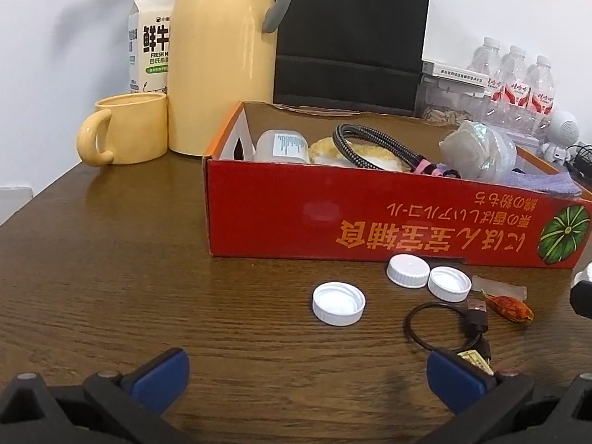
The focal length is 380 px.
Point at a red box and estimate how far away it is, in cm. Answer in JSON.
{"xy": [401, 230], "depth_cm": 25.0}
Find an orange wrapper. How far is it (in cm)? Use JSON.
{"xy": [512, 308], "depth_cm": 21.9}
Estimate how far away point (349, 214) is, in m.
0.240
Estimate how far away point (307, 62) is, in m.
0.511
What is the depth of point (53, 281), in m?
0.213
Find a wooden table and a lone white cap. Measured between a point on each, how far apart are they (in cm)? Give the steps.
Wooden table: pixel (111, 285), depth ≈ 21.8 cm
Lone white cap: pixel (339, 303), depth ≈ 20.9 cm
Offset in the image plane ≈ 14.5 cm
Depth offset = 21.8 - 20.9 = 0.9 cm
Total distance = √(offset in the image plane² + depth offset²) = √(14.5² + 0.9²) = 14.5 cm
